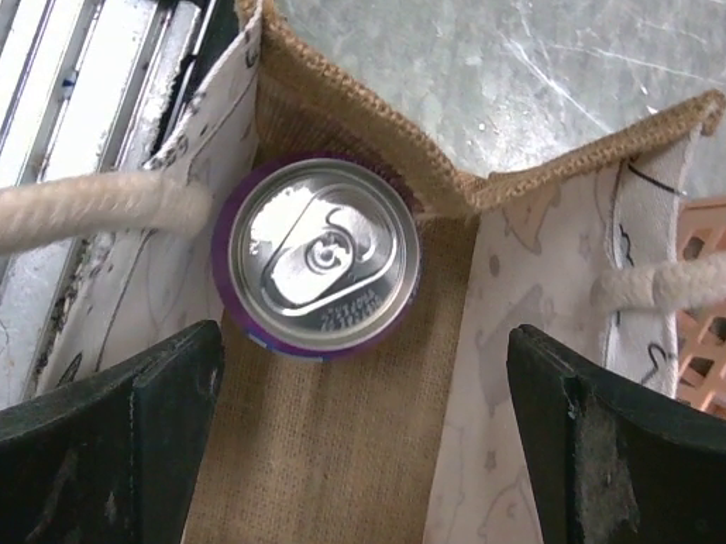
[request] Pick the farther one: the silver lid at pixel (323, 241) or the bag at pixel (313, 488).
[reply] The bag.
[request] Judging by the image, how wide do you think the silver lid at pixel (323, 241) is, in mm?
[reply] About 53 millimeters.
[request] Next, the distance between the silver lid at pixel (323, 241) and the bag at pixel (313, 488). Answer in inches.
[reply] About 6.3 inches.
